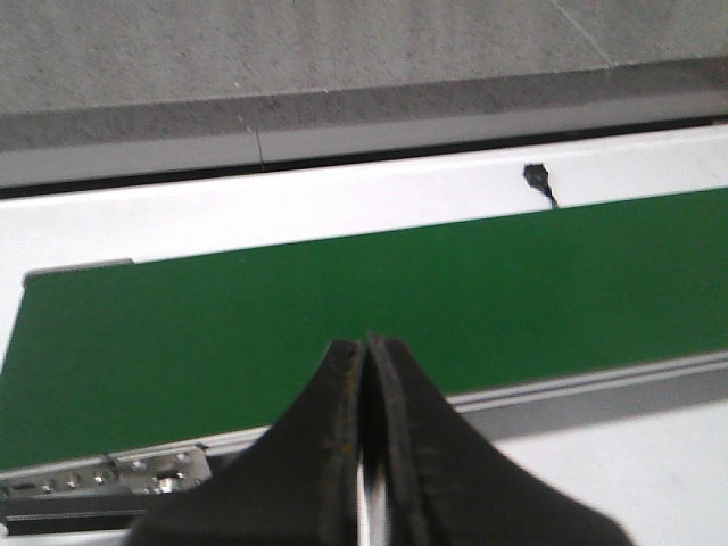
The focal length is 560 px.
Please report the distance between the lens and the spot at (x=307, y=267). In mm, please. The camera depth at the spot at (x=307, y=267) is 421 mm.
How far from the camera would you say the spot at (x=311, y=102) is in mm? The camera's distance to the spot at (x=311, y=102) comes out to 554 mm.
What's the range from the camera to the spot at (x=334, y=34) in mm? The range from the camera to the spot at (x=334, y=34) is 630 mm.
From the camera, how far is the spot at (x=587, y=270) in mm? In this image, the depth of the spot at (x=587, y=270) is roughly 420 mm.
Compute the depth of the spot at (x=58, y=433) in camera coordinates. In mm, please. The spot at (x=58, y=433) appears at a camera distance of 329 mm.
The spot at (x=124, y=413) or the spot at (x=179, y=67), farther from camera? Between the spot at (x=124, y=413) and the spot at (x=179, y=67), the object deeper in the scene is the spot at (x=179, y=67).
